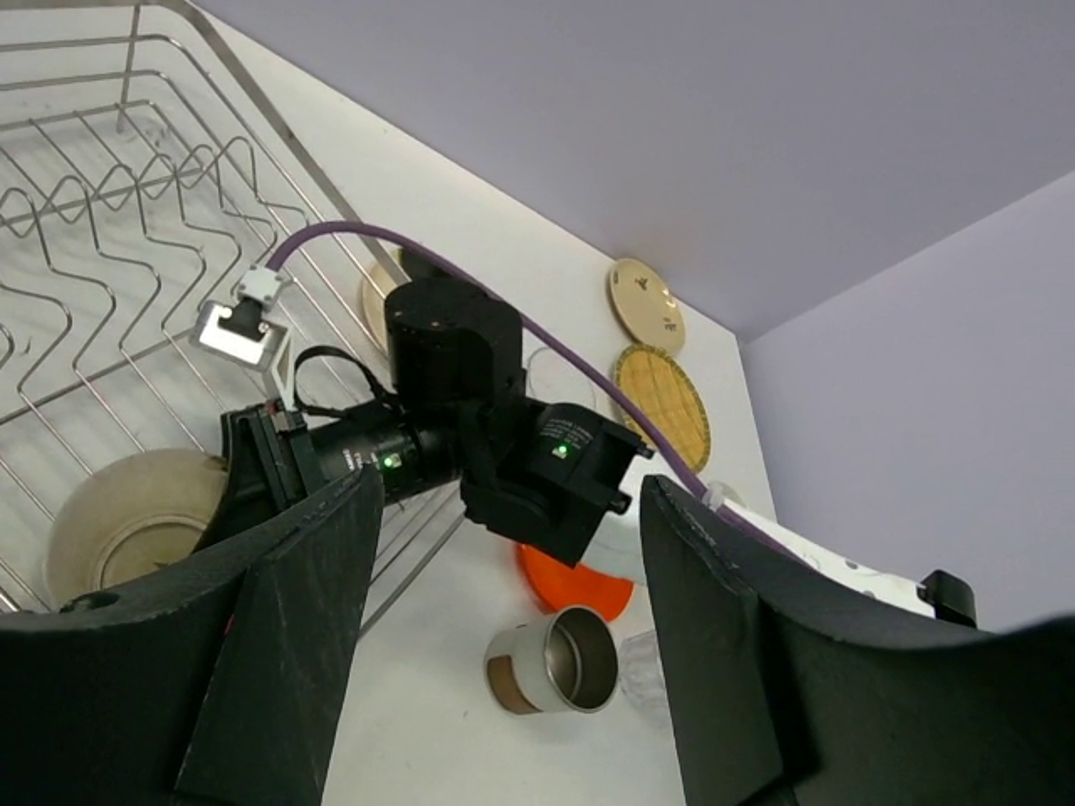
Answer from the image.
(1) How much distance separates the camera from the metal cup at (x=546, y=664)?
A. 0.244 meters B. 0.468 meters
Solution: B
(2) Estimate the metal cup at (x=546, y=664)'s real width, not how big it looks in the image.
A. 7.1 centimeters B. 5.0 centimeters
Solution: A
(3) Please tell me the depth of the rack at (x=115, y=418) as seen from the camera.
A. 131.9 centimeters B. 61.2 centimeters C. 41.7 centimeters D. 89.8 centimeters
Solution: C
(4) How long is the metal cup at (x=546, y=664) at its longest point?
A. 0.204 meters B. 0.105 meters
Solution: B
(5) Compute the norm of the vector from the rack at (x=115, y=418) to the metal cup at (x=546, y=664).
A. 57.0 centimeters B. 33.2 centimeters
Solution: B
